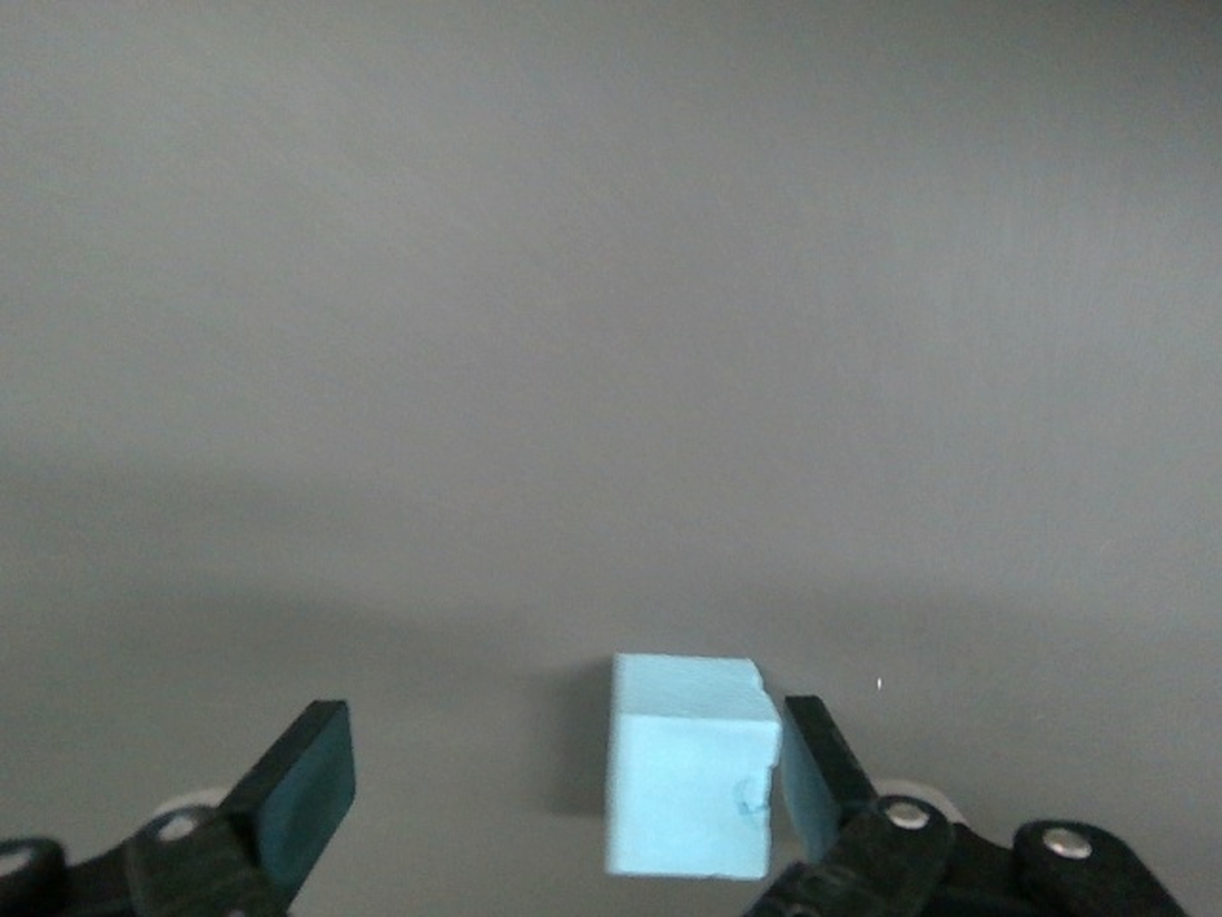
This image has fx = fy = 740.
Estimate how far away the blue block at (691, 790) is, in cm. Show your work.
Real span: about 8.3 cm
Edge pixels: (687, 875), (698, 657)
Span in pixels = sqrt((698 - 687)^2 + (875 - 657)^2) = 218 px
Depth = focal length * real span / span in pixels = 740 * 8.3 / 218 = 28.2 cm
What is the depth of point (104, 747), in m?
0.327
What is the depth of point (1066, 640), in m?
0.319
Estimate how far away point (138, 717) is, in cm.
32.5
